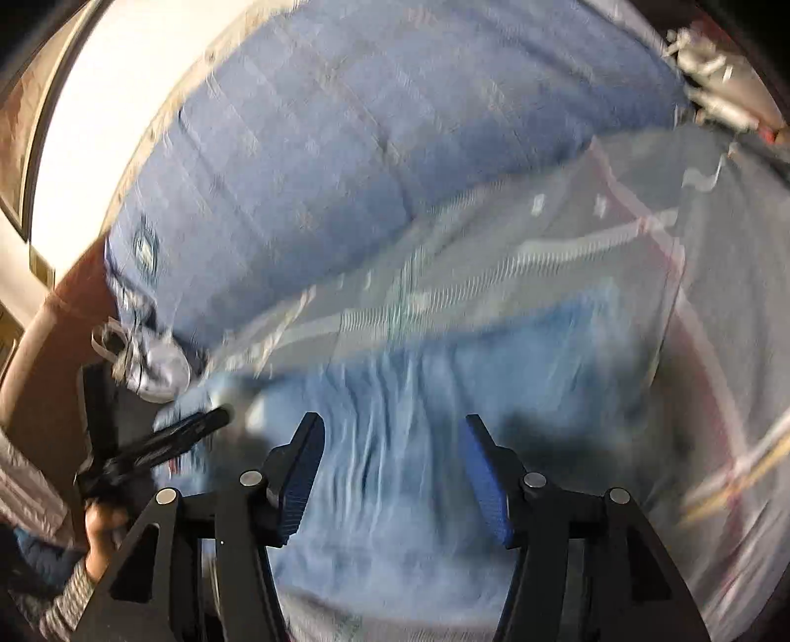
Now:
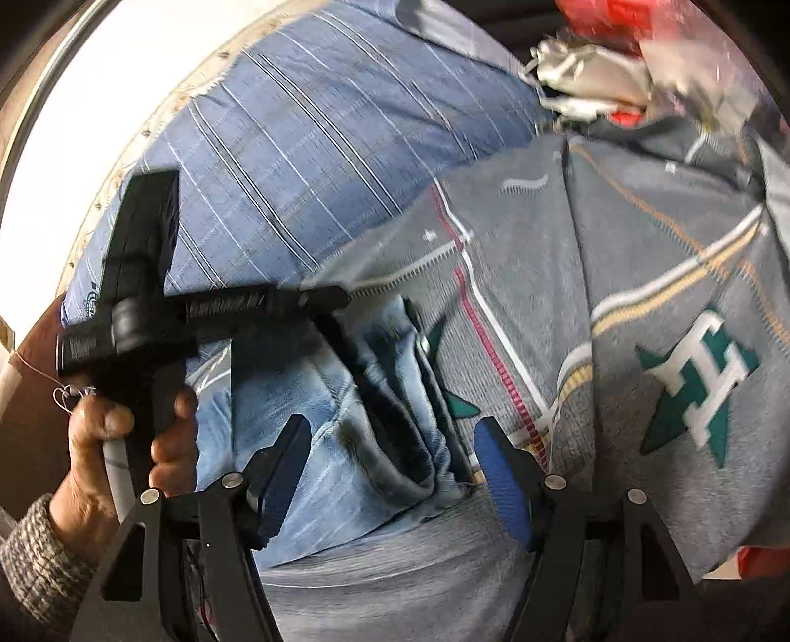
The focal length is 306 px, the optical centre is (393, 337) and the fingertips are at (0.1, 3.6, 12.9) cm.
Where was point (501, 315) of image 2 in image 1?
[706, 334]
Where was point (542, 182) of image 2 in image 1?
[712, 184]
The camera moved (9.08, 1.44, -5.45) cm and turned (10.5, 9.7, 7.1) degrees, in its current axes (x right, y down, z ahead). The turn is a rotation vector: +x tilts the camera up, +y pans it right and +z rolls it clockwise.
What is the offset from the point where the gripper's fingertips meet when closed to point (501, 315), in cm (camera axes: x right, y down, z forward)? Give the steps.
Same point in image 1: (706, 334)
Lens distortion: too large to triangulate
Estimated depth ~ 18.6 cm
Right of the camera ~ 6.9 cm
Down from the camera ~ -1.4 cm
From the fingertips = (right, down, depth) - fingertips = (6.9, -1.4, 18.6) - (0.1, 3.6, 12.9) = (6.8, -5.0, 5.7) cm
Between the fingers? no
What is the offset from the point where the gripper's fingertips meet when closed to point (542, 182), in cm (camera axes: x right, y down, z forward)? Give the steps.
Same point in image 1: (712, 184)
Lens distortion: too large to triangulate
Estimated depth ~ 24.4 cm
Right of the camera ~ 14.6 cm
Down from the camera ~ -15.1 cm
From the fingertips = (right, down, depth) - fingertips = (14.6, -15.1, 24.4) - (0.1, 3.6, 12.9) = (14.5, -18.7, 11.5) cm
Between the fingers? no
